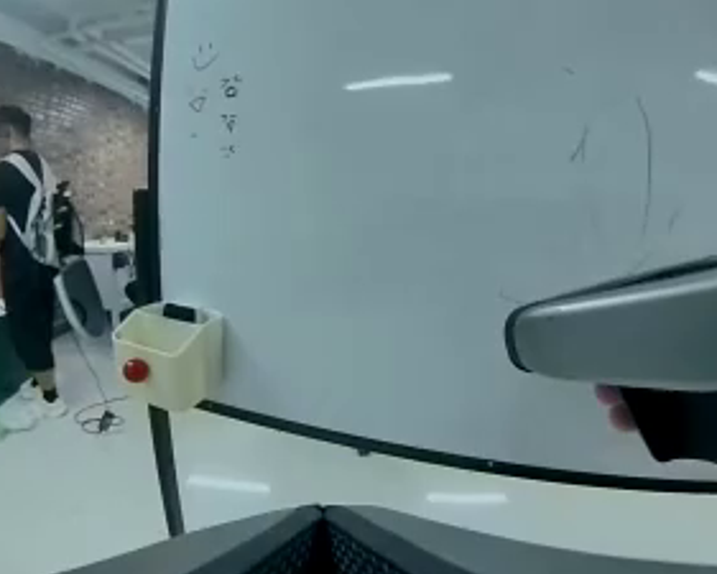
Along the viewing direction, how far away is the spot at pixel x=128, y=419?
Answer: 1832 millimeters
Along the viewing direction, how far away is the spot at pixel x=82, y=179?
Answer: 3200 millimeters
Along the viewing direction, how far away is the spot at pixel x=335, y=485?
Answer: 1512 millimeters
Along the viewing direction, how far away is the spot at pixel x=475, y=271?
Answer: 417 millimeters
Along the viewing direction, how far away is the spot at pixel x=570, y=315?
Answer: 121 millimeters
